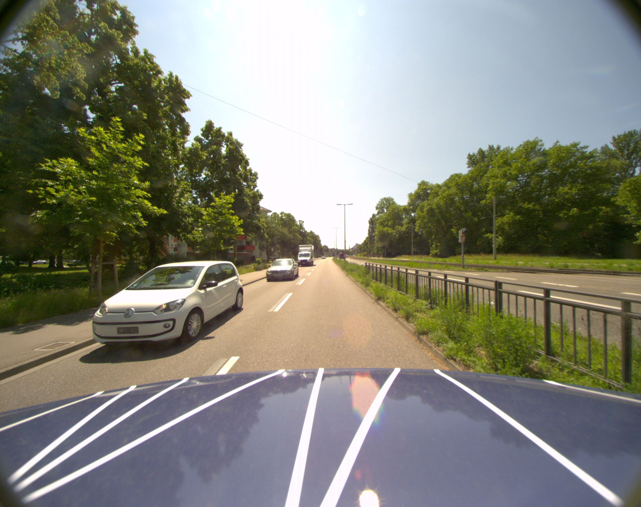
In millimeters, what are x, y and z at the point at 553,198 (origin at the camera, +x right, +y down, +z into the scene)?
(43169, -10758, 41892)

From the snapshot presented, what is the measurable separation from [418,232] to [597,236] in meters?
38.3

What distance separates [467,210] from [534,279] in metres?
44.5

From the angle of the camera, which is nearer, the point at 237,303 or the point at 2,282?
the point at 237,303

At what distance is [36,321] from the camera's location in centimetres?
543

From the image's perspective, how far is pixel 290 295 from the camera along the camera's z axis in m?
9.47

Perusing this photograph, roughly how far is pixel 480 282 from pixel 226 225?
1608 cm

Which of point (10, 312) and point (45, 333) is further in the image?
point (10, 312)

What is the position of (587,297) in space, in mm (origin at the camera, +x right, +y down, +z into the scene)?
(9521, 1475, 8076)

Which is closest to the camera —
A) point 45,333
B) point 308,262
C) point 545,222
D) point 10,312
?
point 45,333

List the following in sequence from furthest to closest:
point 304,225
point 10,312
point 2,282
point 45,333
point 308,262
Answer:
1. point 304,225
2. point 308,262
3. point 2,282
4. point 10,312
5. point 45,333

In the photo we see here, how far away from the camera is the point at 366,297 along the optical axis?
8450mm

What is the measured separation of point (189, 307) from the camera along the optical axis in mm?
4240

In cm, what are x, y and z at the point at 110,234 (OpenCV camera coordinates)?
(-784, -80, 836)

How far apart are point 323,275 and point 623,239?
52.5 metres

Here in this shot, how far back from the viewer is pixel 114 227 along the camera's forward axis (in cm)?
807

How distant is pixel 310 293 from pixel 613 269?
2152 centimetres

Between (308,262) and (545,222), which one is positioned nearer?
(308,262)

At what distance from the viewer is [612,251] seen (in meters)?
36.9

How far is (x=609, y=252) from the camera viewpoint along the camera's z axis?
123ft

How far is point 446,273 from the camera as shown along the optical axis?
1827 centimetres

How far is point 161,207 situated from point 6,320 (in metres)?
10.4

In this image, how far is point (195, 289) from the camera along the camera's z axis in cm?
458
